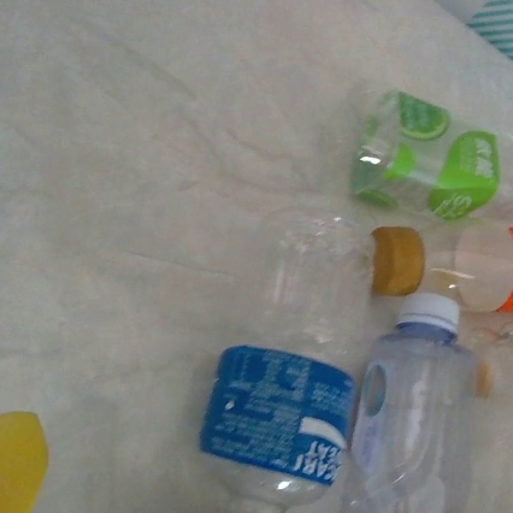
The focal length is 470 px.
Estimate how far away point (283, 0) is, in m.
0.342
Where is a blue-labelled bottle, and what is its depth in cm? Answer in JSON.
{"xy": [277, 418], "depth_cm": 18.5}
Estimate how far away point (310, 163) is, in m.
0.305
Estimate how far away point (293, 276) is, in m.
0.276
